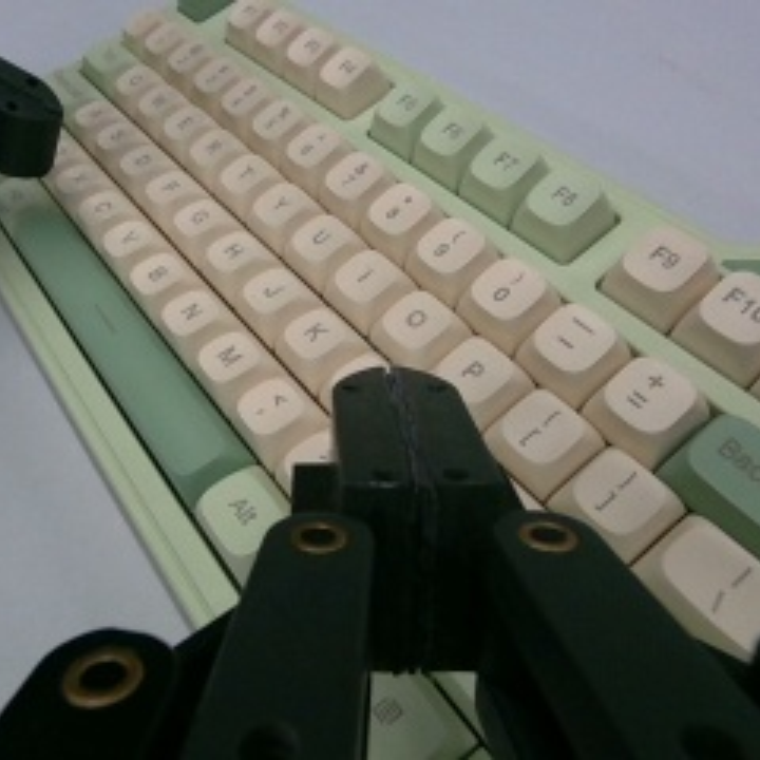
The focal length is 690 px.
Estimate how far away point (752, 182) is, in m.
0.198
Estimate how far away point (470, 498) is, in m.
0.074
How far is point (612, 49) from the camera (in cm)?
24.7
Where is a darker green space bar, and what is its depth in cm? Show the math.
Position in the image: (182, 429)
Edges: (92, 364), (148, 322)
Size in the image = sqrt((148 - 92)^2 + (364 - 322)^2) = 70 px
Physical size ≈ 1.7 cm
Depth = focal length * physical size / size in the image = 690 * 1.7 / 70 = 16.8 cm
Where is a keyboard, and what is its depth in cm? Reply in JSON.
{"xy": [292, 226], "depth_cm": 18.1}
